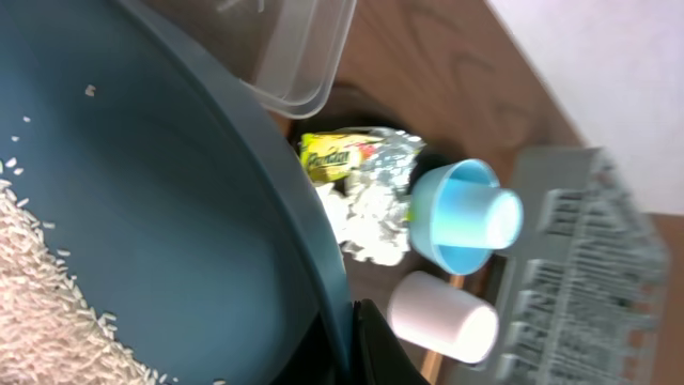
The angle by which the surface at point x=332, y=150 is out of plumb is 67°.
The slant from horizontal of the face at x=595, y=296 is 4°.
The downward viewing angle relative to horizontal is 53°.
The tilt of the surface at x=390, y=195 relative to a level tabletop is 5°.
